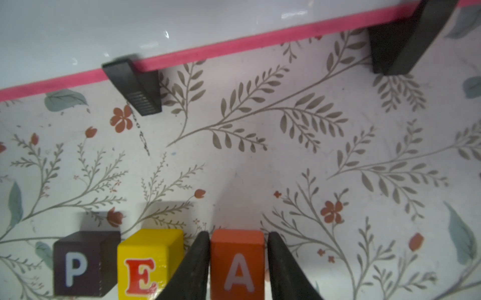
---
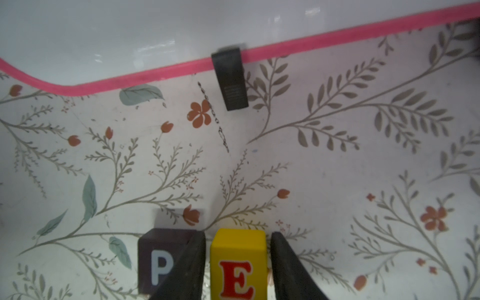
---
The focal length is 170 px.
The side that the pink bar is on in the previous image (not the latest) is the right.
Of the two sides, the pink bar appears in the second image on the left.
